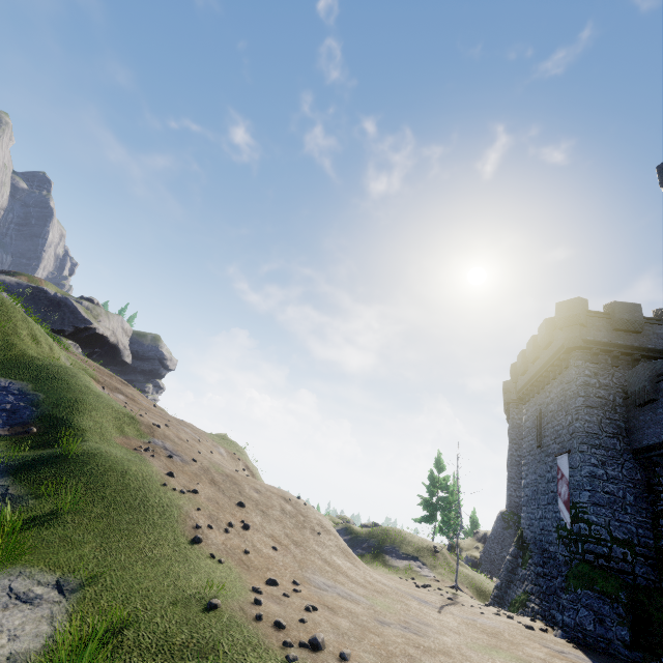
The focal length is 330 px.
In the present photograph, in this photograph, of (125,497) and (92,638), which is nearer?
(92,638)

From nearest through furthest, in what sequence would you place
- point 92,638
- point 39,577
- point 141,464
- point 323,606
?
point 92,638, point 39,577, point 323,606, point 141,464

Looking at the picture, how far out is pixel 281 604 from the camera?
7645mm

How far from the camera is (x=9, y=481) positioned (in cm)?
889

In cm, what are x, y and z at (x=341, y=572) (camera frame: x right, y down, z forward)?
(36, 887, 1220)

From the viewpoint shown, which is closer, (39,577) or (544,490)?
(39,577)

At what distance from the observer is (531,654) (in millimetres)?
9859

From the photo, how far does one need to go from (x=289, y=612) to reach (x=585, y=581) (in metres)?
14.9

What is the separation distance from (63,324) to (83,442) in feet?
180

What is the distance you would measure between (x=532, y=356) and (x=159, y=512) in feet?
83.6

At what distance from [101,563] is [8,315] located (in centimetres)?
2012

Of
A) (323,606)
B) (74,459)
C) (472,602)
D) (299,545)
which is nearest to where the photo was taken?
(323,606)

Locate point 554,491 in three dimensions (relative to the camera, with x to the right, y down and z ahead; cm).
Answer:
(1322, 948, 1962)

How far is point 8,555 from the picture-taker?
6473 millimetres

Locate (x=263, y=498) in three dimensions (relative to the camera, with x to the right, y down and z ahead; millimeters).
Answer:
(-3147, 7760, 15375)

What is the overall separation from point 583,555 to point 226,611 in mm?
17375

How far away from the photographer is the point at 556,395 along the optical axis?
2153 centimetres

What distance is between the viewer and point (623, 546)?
1529 cm

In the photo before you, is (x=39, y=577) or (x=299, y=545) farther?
(x=299, y=545)

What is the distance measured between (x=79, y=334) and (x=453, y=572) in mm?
64369

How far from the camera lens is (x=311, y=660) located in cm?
569

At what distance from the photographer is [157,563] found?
762 centimetres

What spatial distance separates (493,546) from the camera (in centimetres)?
3881
